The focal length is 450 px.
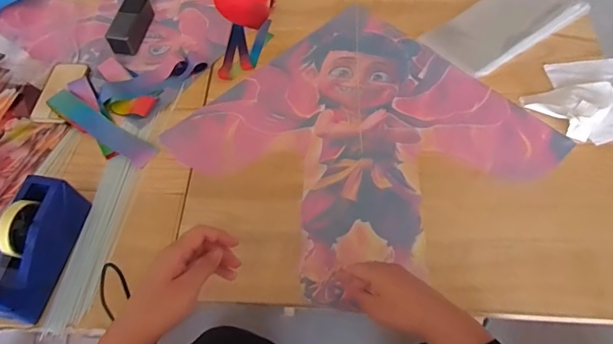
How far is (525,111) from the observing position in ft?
2.708

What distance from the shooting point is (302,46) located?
928mm

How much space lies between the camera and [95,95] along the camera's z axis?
85.3 centimetres

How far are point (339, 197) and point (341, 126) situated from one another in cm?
14.3

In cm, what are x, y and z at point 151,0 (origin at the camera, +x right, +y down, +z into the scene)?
(-35.0, -38.7, 99.2)

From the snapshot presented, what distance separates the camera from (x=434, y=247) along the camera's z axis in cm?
70.0

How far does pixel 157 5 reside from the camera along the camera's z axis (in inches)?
38.94

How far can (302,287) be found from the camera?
67.3 centimetres

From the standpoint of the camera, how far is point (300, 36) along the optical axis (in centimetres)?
94.1

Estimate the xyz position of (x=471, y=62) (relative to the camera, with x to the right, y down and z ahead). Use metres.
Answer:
(0.321, -0.214, 0.883)

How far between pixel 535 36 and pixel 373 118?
377 mm

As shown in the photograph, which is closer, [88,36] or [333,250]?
[333,250]

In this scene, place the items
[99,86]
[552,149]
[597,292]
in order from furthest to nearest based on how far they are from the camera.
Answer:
[99,86]
[552,149]
[597,292]

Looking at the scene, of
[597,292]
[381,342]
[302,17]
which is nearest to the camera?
[597,292]

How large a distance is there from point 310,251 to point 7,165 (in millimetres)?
552

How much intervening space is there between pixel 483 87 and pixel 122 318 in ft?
2.381

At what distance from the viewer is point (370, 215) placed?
2.414 feet

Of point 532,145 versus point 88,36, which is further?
point 88,36

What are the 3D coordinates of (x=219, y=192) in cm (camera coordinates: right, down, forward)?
(-14.9, 3.4, 76.4)

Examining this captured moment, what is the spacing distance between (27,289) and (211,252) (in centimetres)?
32.0

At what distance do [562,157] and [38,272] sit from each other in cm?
84.9

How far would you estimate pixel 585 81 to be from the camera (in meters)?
0.839
